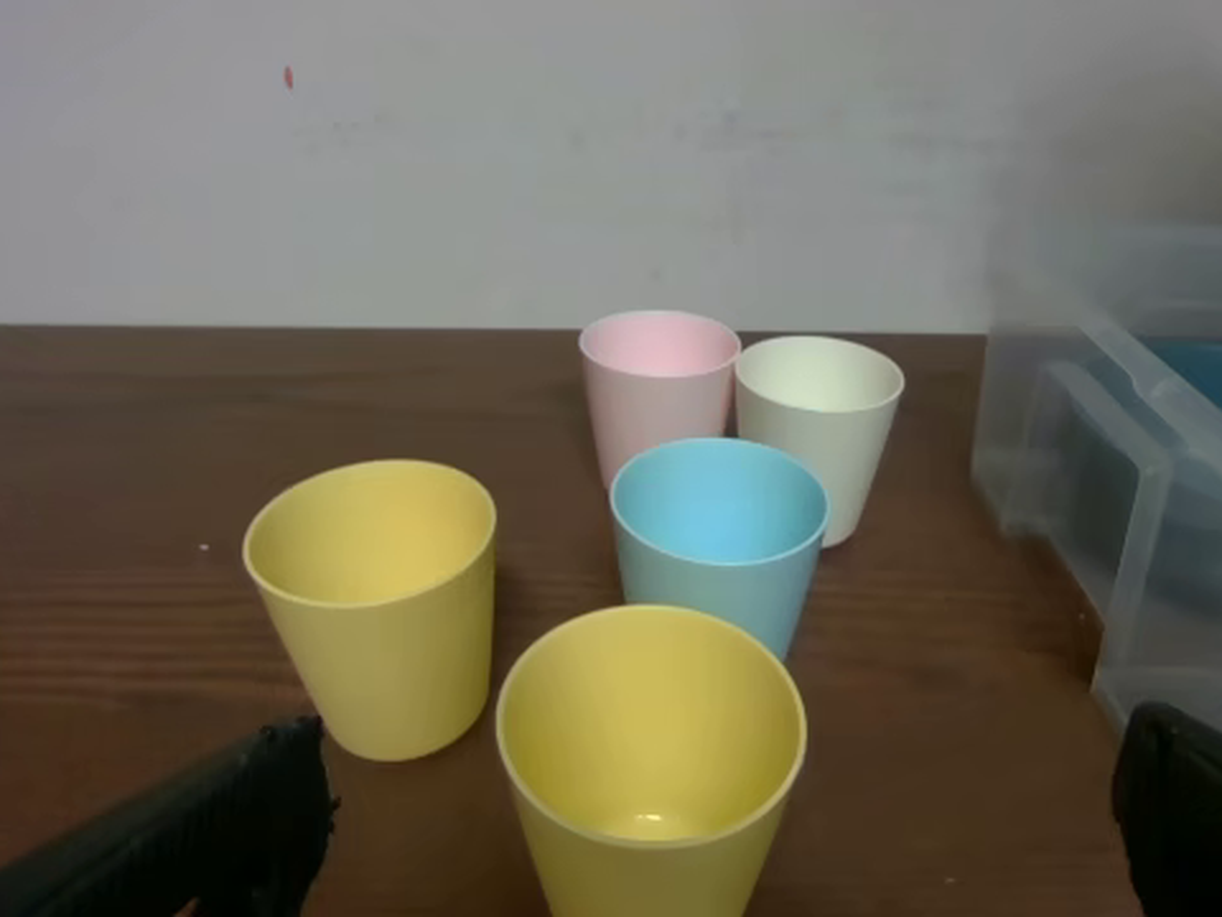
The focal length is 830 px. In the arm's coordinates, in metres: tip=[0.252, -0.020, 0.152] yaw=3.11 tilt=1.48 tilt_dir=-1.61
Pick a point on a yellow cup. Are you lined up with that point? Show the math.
Yellow cup: at (370, 548)
Going straight down, the gripper lands: below the picture
Offset right in the picture ≈ -0.111 m
Offset up in the picture ≈ 0.170 m
Picture right, in the arm's axes = (cos(yaw), sin(yaw)) = (cos(3.11), sin(3.11)) = (-1.000, 0.032)
Picture up, in the arm's axes = (-sin(yaw), cos(yaw)) = (-0.032, -1.000)
Move = offset right × picture right + offset up × picture up = -0.111 × (-1.000, 0.032) + 0.170 × (-0.032, -1.000) = (0.106, -0.174) m
Goal = tip + move = (0.252, -0.020) + (0.106, -0.174) = (0.358, -0.194) m
Distance to move = √(0.106² + (-0.174)²) = 0.204 m
Lined up (within 0.02 m)? 0.204 ≥ 0.02, so no
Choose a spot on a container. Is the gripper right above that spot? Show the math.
Container: at (1154, 431)
Going straight down, the gripper lands: below the picture
Offset right in the picture ≈ 0.166 m
Offset up in the picture ≈ 0.193 m
Picture right, in the arm's axes = (cos(yaw), sin(yaw)) = (cos(3.11), sin(3.11)) = (-1.000, 0.032)
Picture up, in the arm's axes = (-sin(yaw), cos(yaw)) = (-0.032, -1.000)
Move = offset right × picture right + offset up × picture up = 0.166 × (-1.000, 0.032) + 0.193 × (-0.032, -1.000) = (-0.172, -0.188) m
Goal = tip + move = (0.252, -0.020) + (-0.172, -0.188) = (0.080, -0.208) m
Distance to move = √((-0.172)² + (-0.188)²) = 0.255 m
Lined up (within 0.02 m)? 0.255 ≥ 0.02, so no
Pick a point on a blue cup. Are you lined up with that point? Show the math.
Blue cup: at (719, 508)
Going straight down, the gripper lands: below the picture
Offset right in the picture ≈ 0.013 m
Offset up in the picture ≈ 0.201 m
Picture right, in the arm's axes = (cos(yaw), sin(yaw)) = (cos(3.11), sin(3.11)) = (-1.000, 0.032)
Picture up, in the arm's axes = (-sin(yaw), cos(yaw)) = (-0.032, -1.000)
Move = offset right × picture right + offset up × picture up = 0.013 × (-1.000, 0.032) + 0.201 × (-0.032, -1.000) = (-0.019, -0.201) m
Goal = tip + move = (0.252, -0.020) + (-0.019, -0.201) = (0.233, -0.221) m
Distance to move = √((-0.019)² + (-0.201)²) = 0.202 m
Lined up (within 0.02 m)? 0.202 ≥ 0.02, so no
